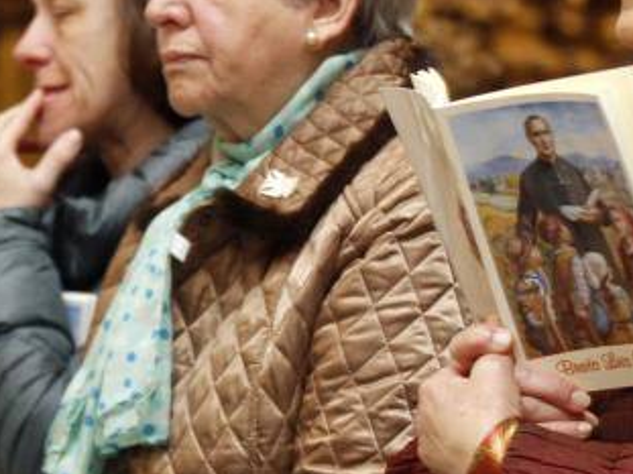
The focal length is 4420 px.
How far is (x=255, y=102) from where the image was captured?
4.70 metres

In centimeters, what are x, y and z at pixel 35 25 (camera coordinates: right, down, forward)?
(-37, -28, 577)

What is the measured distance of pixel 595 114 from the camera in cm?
354

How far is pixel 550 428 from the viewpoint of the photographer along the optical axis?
3792mm

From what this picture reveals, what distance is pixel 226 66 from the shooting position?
15.3 feet

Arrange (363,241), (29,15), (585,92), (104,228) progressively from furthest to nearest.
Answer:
(29,15) → (104,228) → (363,241) → (585,92)

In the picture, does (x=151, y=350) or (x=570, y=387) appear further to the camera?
(x=151, y=350)

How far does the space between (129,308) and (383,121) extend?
36cm

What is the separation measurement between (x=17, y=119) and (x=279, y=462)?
158cm

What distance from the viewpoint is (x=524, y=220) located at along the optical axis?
3.67 metres

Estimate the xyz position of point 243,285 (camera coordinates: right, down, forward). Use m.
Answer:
(-0.08, 0.05, 4.54)

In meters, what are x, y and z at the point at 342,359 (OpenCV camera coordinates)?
(0.03, 0.12, 4.21)

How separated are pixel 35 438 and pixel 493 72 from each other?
4910mm

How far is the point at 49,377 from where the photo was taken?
5.27m

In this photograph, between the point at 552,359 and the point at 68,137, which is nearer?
the point at 552,359

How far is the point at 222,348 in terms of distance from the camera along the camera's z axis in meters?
4.41

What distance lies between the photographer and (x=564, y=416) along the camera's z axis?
3838mm

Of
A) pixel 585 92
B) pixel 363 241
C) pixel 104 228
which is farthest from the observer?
pixel 104 228

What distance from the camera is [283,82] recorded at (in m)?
4.70

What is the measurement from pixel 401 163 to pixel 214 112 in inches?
16.2

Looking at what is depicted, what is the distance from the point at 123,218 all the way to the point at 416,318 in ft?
4.90

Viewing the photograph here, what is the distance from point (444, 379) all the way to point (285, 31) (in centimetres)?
92
